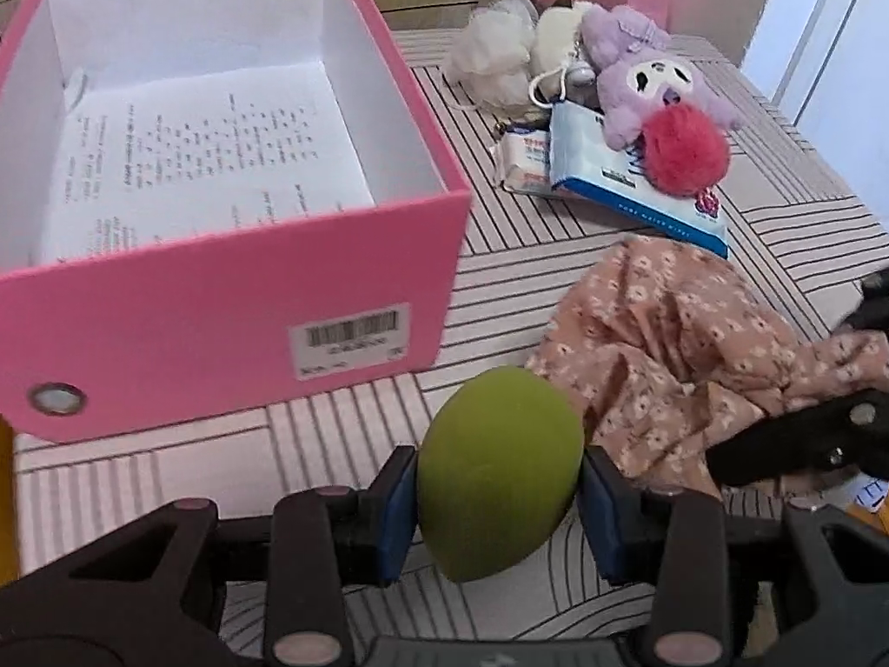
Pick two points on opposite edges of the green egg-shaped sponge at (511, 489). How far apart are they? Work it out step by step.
Physical size ≈ 3.6 cm
Edge pixels: (427, 433), (559, 521)
Apparent size = √((559 - 427)² + (521 - 433)²) = 159 px
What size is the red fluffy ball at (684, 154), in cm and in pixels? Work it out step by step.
Physical size ≈ 5.5 cm
Edge pixels: (658, 109), (705, 189)
Apparent size = √((705 - 658)² + (189 - 109)²) = 93 px
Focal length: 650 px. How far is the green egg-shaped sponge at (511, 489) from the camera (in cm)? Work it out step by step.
Distance = focal length · physical size / apparent size = 650 · 3.6 / 159 = 14.7 cm
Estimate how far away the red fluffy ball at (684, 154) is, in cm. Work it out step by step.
Distance = focal length · physical size / apparent size = 650 · 5.5 / 93 = 38.4 cm
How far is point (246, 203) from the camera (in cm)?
35.0
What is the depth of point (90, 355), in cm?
20.7
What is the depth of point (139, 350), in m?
0.215
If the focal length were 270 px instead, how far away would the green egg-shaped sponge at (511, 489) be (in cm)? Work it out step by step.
Distance = focal length · physical size / apparent size = 270 · 3.6 / 159 = 6.1 cm
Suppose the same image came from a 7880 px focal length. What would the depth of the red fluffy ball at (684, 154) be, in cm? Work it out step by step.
Distance = focal length · physical size / apparent size = 7880 · 5.5 / 93 = 466.0 cm
